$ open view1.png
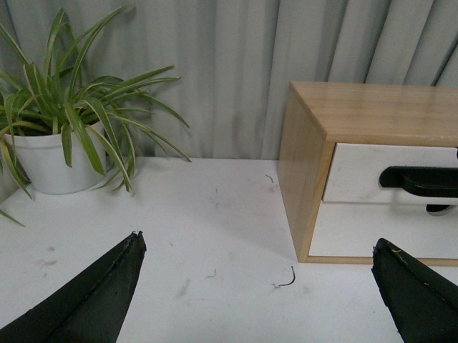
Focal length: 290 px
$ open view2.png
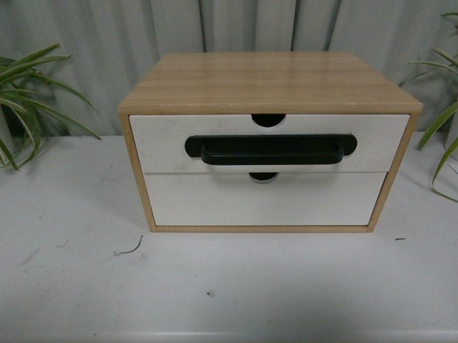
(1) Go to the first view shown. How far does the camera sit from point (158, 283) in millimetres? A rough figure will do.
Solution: 386mm
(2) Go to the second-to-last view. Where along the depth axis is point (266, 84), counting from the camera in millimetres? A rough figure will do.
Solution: 595mm
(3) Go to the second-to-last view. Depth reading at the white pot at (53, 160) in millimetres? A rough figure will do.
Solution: 487mm
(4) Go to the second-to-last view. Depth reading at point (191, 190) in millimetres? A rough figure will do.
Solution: 585mm
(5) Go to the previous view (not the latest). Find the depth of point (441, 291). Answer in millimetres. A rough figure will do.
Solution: 73mm
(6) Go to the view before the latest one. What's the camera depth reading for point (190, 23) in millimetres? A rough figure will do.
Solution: 533mm
